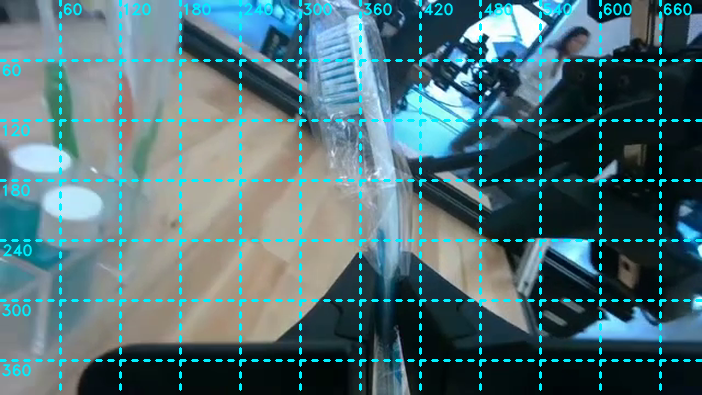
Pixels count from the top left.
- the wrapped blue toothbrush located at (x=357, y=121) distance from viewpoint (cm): 10.2
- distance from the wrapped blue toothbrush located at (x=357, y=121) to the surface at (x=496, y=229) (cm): 10.5
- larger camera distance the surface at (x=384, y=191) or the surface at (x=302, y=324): surface at (x=384, y=191)
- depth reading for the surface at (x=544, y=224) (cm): 17.0
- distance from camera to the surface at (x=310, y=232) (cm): 38.7
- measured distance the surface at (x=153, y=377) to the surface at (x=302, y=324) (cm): 3.1
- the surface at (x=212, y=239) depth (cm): 31.2
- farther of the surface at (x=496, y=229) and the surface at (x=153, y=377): surface at (x=496, y=229)
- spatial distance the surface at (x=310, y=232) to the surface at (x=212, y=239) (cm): 10.8
